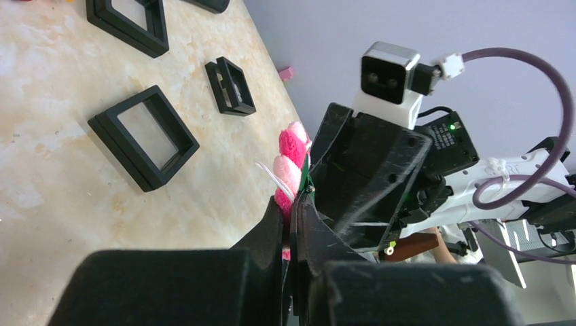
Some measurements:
Prompt: Estimate the distance between the camera and the surface at (344, 156). Use centimeters.
Response: The surface at (344, 156) appears at a camera distance of 24.5 cm.

Prompt: which one is more distant the surface at (132, 227) or the surface at (541, 102)
Response: Seen from the camera, of the surface at (132, 227) and the surface at (541, 102) the further one is the surface at (541, 102).

Prompt: Measured from the camera, is the surface at (166, 282) farther than the surface at (414, 160)?
Response: No.

